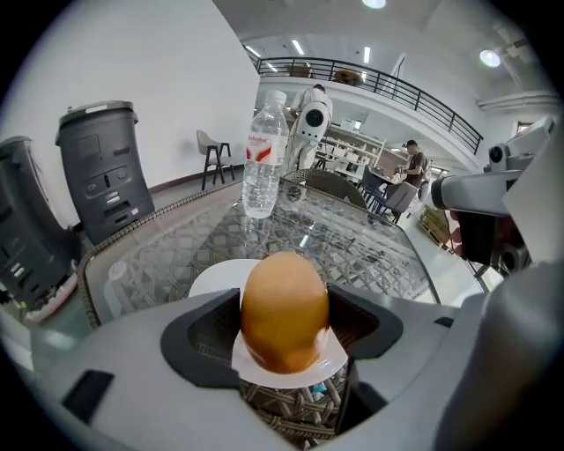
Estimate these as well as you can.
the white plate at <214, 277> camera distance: 13 cm
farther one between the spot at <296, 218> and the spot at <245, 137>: the spot at <245, 137>
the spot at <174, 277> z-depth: 14 cm
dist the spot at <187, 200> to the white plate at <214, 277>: 22 cm
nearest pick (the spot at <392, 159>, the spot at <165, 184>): the spot at <165, 184>
